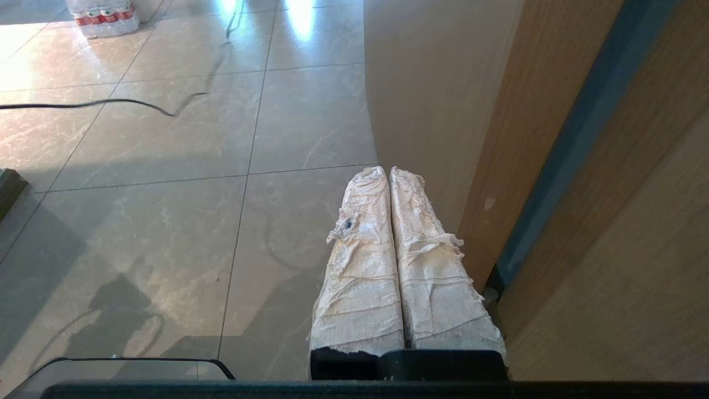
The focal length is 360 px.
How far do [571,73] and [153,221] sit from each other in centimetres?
103.1

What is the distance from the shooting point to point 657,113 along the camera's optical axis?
0.195 m

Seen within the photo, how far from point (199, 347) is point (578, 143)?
780 mm

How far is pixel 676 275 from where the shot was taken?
181 mm

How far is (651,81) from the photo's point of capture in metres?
0.201

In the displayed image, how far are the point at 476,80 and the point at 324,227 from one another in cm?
71.5

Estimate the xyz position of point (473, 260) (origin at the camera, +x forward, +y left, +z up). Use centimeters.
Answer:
(39.4, -13.1, -6.7)

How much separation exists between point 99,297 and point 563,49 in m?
1.012

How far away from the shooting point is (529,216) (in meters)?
0.343

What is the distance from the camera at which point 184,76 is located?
146.9cm

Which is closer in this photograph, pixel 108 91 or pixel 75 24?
pixel 108 91

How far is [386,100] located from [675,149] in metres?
0.633

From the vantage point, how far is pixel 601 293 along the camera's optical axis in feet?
0.774

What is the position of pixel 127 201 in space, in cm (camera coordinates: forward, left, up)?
(103.0, 66.2, -0.6)

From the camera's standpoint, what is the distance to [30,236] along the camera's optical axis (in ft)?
3.141

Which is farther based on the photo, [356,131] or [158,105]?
[158,105]

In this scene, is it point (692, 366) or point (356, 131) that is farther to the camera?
point (356, 131)

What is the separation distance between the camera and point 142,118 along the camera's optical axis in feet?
4.242

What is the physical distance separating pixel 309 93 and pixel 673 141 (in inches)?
50.07

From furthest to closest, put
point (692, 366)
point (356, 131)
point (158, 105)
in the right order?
1. point (158, 105)
2. point (356, 131)
3. point (692, 366)

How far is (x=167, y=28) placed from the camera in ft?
5.835

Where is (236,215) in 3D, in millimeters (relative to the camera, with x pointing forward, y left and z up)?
(982, 326, -45)

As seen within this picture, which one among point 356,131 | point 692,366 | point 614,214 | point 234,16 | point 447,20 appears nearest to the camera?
point 692,366
